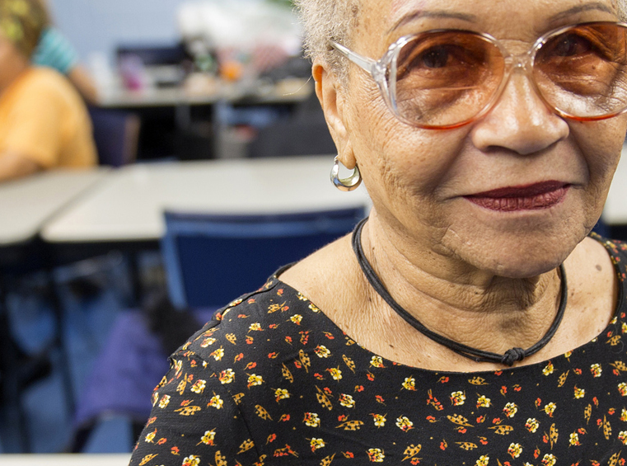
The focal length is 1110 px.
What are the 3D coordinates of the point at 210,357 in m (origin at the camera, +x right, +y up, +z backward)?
(-0.07, -0.09, -0.77)

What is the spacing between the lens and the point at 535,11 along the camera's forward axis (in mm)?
741

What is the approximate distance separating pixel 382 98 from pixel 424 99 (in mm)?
31

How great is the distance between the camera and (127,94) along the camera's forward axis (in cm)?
580

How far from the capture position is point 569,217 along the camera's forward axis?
776 mm

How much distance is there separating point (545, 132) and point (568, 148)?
3 cm

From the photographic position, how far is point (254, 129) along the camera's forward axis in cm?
468

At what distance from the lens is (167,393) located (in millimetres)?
760

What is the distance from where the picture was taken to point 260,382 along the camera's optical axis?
0.76 meters

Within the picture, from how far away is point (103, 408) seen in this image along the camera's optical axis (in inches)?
96.7

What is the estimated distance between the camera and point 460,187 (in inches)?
30.0

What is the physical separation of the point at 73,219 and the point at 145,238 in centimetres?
28

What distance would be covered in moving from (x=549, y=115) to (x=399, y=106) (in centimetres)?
10

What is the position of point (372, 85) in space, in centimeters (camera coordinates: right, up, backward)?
(4, 10, -77)

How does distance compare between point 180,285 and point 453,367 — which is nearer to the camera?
point 453,367

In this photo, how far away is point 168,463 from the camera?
726 mm

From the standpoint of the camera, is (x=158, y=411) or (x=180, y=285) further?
(x=180, y=285)

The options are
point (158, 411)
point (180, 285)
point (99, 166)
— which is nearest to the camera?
point (158, 411)

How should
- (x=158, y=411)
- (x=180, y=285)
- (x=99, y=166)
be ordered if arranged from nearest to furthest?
(x=158, y=411)
(x=180, y=285)
(x=99, y=166)

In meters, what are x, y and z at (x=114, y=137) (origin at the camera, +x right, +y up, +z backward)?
(-0.75, 0.36, -4.27)

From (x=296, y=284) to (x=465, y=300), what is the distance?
0.13 metres

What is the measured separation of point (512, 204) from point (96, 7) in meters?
7.86
